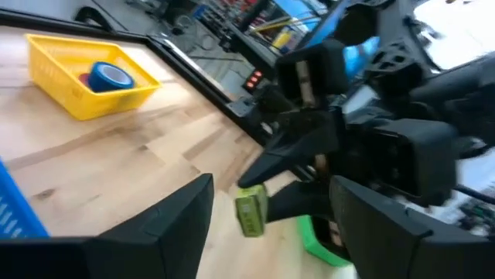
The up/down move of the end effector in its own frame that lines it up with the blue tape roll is 1.9 cm up.
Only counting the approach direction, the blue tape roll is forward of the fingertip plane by 28.4 cm.
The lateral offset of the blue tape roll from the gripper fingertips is 22.2 cm to the left.
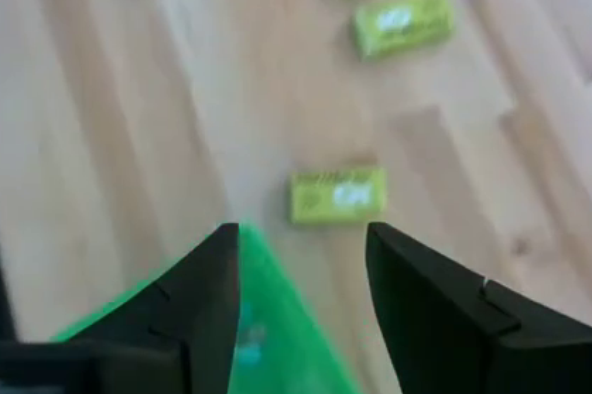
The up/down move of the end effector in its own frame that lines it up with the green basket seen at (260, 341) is 12.2 cm down.
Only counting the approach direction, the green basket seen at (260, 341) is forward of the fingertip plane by 11.1 cm.
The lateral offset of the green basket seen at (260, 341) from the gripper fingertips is 1.7 cm to the left.
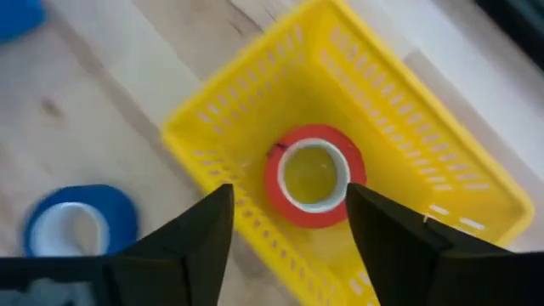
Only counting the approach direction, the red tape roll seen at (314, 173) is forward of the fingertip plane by 7.4 cm.
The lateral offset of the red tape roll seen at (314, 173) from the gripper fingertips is 1.9 cm to the right.
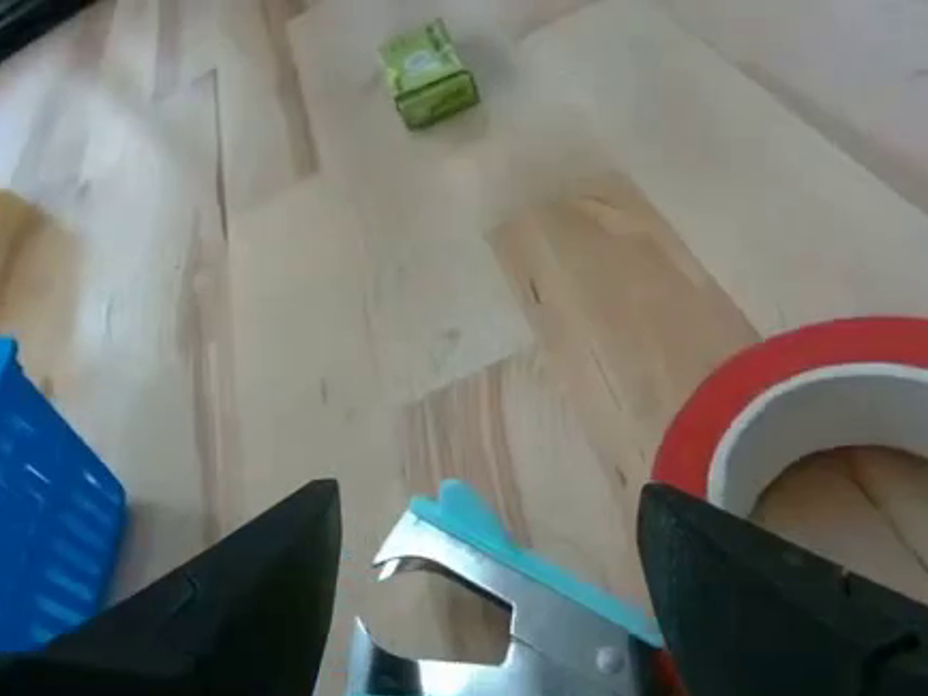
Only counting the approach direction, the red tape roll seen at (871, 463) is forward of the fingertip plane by 2.9 cm.
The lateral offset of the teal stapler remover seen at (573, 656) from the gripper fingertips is 1.6 cm to the right.
